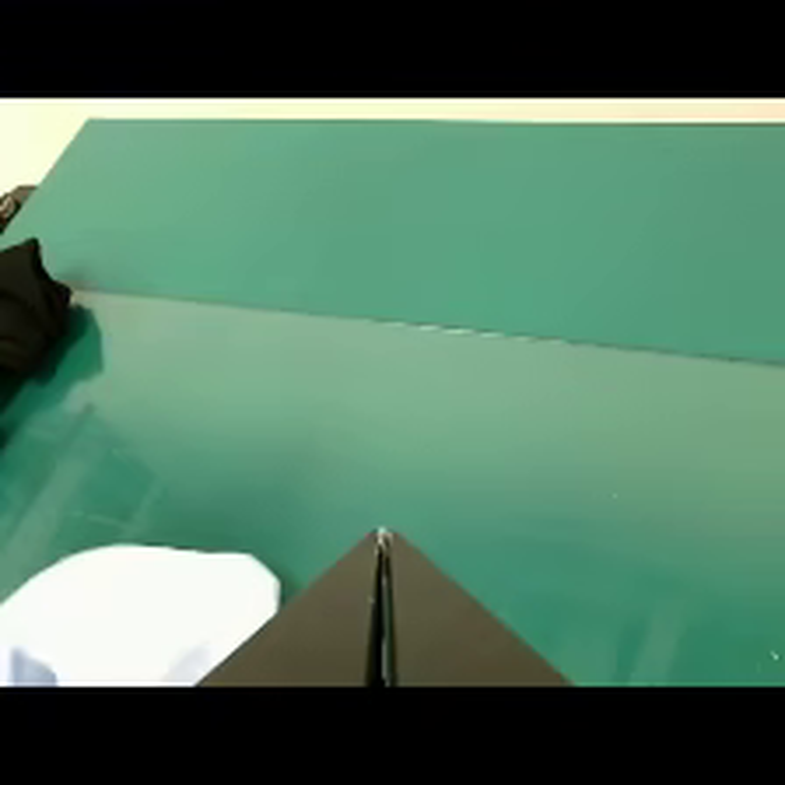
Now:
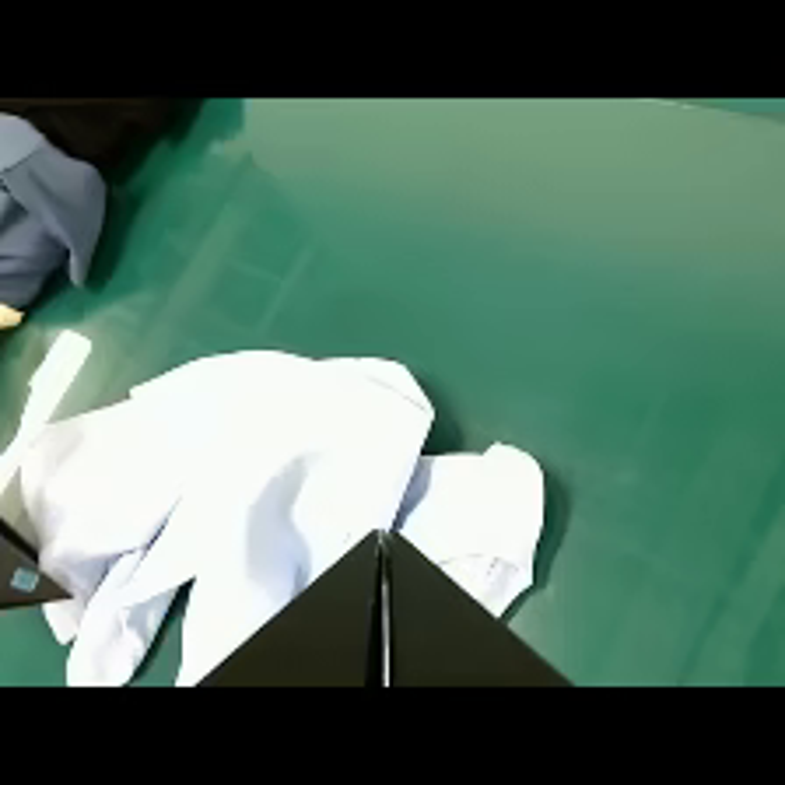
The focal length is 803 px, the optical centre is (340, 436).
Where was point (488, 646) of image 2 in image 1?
on the gripper
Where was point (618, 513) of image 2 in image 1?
hidden
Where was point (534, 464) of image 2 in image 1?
hidden
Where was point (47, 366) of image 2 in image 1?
out of view
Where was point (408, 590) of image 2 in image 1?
on the gripper
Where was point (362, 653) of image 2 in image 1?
on the gripper
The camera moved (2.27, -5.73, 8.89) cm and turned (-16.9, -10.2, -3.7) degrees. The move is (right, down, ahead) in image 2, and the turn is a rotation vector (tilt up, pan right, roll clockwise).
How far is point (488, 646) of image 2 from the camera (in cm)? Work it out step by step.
In image 1: it moves with the camera, so can't triangulate
Estimated depth ≈ 11.6 cm
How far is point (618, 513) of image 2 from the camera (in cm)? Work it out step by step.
In image 1: hidden, so can't triangulate
Estimated depth ≈ 48.5 cm
